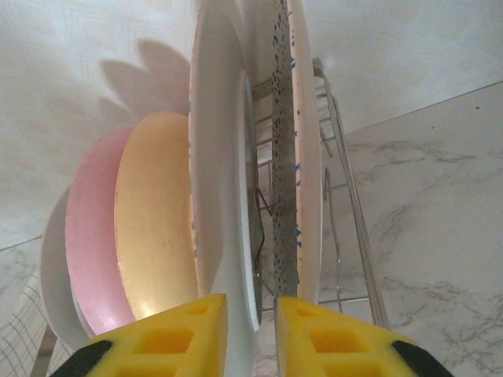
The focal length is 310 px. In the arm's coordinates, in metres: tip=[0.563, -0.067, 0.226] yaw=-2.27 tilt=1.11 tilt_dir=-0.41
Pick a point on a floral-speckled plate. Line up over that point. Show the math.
Floral-speckled plate: at (222, 173)
Going straight down, the gripper lands at: (383, 368)
Offset right in the image ~ -0.005 m
Offset up in the image ~ 0.043 m
Image right, in the arm's axes = (cos(yaw), sin(yaw)) = (cos(-2.27), sin(-2.27)) = (-0.644, -0.765)
Image up, in the arm's axes = (-sin(yaw), cos(yaw)) = (0.765, -0.644)
Move = offset right * image right + offset up * image up = -0.005 * (-0.644, -0.765) + 0.043 * (0.765, -0.644) = (0.036, -0.024) m
Goal = tip + move = (0.563, -0.067) + (0.036, -0.024) = (0.599, -0.091) m
Distance to move = sqrt(0.036**2 + (-0.024)**2) = 0.043 m
Already lined up (within 0.02 m)? 0.043 >= 0.02, so no
